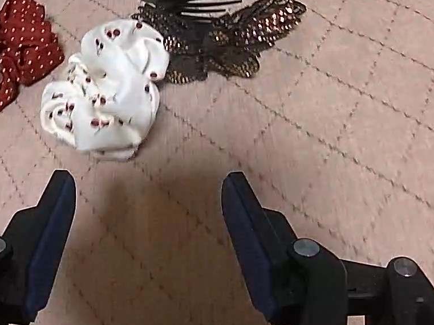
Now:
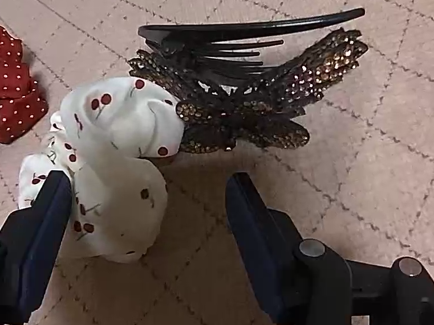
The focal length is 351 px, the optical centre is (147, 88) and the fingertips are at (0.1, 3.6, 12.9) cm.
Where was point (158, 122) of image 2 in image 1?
[150, 54]
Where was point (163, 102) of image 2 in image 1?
[154, 40]
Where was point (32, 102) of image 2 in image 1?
[53, 50]
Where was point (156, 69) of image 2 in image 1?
[151, 19]
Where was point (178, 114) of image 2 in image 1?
[165, 47]
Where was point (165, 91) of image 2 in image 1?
[156, 31]
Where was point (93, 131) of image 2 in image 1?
[106, 54]
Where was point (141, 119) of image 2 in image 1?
[138, 51]
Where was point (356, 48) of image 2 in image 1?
[296, 7]
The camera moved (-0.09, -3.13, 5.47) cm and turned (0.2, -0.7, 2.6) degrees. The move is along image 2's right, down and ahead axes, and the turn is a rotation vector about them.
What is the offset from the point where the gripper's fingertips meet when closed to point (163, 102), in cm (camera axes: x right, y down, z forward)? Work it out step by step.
In image 1: (154, 40)
Lens distortion: small
With the camera's turn undone = (154, 40) rotated by (-0.2, 0.7, -2.6) degrees = (156, 41)
Parallax in y = 41 - 102 = -61 px
Pixels from centre = 41 - 88 = -47 px
Depth = (focal length * move down - pixels from centre * move ahead) / parallax = (351 * (-3.13) - (-47) * 5.47) / (-61) = (-1098.63 - (-257.09)) / (-61) = -841.54 / (-61) = 13.8 cm
Right of the camera = (x - centre x) * depth / focal length = (163 - 147) * 13.8 / 351 = 0.6 cm
Down from the camera = (y - centre y) * depth / focal length = (102 - 88) * 13.8 / 351 = 0.6 cm
From the fingertips = (right, down, depth) - fingertips = (0.6, 0.6, 13.8) - (0.1, 3.6, 12.9) = (0.5, -3.0, 0.9) cm
Would the fingertips close on that exact spot? no
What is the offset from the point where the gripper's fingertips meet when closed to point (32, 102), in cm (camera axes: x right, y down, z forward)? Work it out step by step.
In image 1: (53, 50)
Lens distortion: small
With the camera's turn undone = (53, 50) rotated by (-0.2, 0.7, -2.6) degrees = (56, 56)
Parallax in y = 56 - 102 = -46 px
Pixels from centre = 56 - 88 = -32 px
Depth = (focal length * move down - pixels from centre * move ahead) / parallax = (351 * (-3.13) - (-32) * 5.47) / (-46) = (-1098.63 - (-175.04)) / (-46) = -923.59 / (-46) = 20.1 cm
Right of the camera ≈ -6.8 cm
Down from the camera ≈ 0.9 cm
From the fingertips = (right, down, depth) - fingertips = (-6.8, 0.9, 20.1) - (0.1, 3.6, 12.9) = (-6.9, -2.7, 7.2) cm
Would the fingertips close on that exact spot? no
